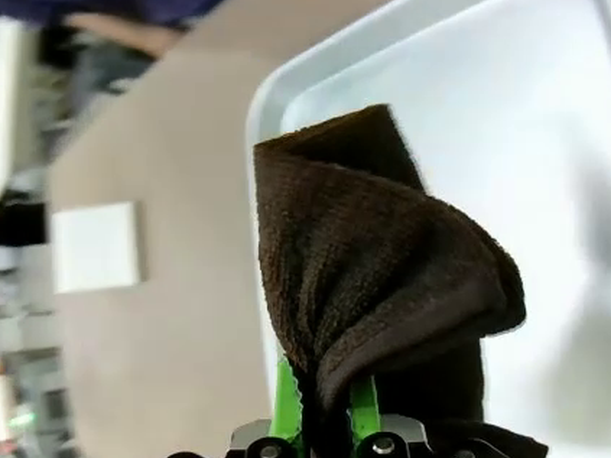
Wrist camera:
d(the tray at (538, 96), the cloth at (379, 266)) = 20.0 centimetres.
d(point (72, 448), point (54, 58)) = 248.4 centimetres.
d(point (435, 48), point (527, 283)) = 15.6 centimetres.
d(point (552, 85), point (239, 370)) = 37.5 centimetres.
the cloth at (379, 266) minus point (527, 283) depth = -15.5 centimetres.
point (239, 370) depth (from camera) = 49.2 centimetres.
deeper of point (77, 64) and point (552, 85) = Point (77, 64).
